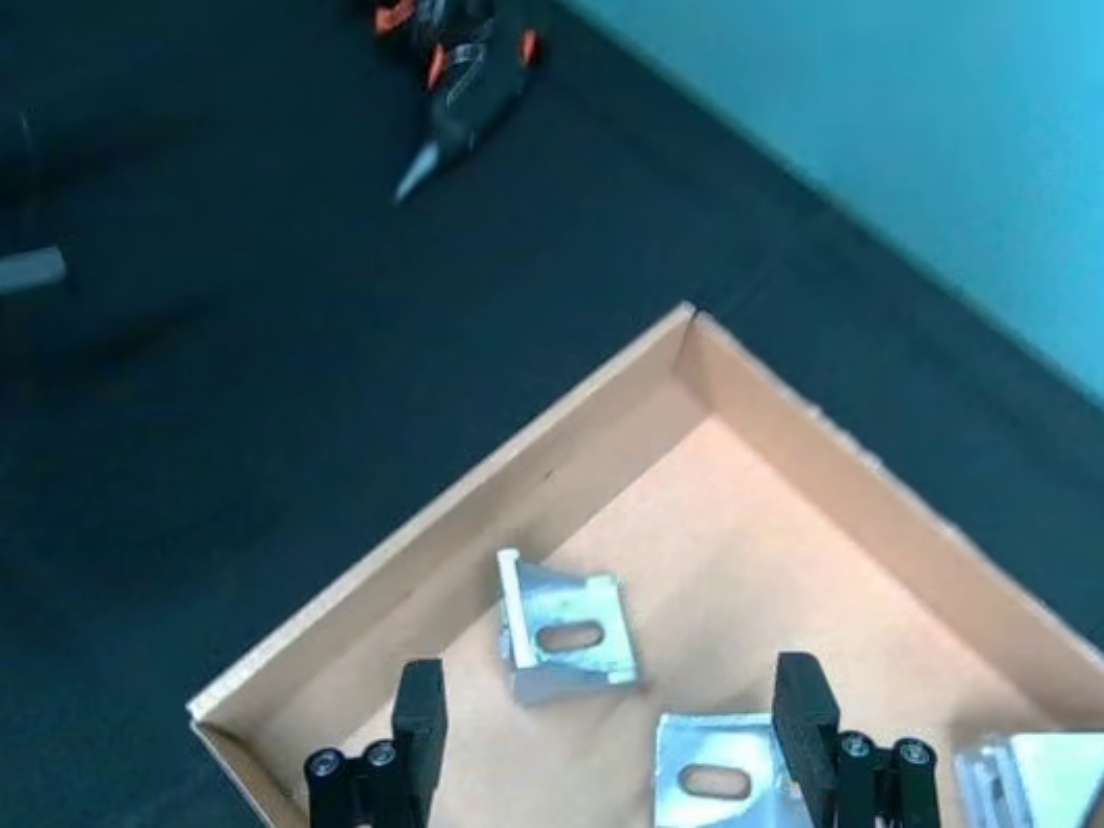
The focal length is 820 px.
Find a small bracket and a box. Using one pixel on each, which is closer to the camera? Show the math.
Small bracket: pixel (566, 645), depth: about 26.3 cm
Box: pixel (755, 535), depth: about 29.1 cm
Comparison: 26.3 < 29.1
Closer to the camera: small bracket
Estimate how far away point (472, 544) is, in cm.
27.8
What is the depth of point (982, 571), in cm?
25.6
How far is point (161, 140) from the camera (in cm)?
35.1
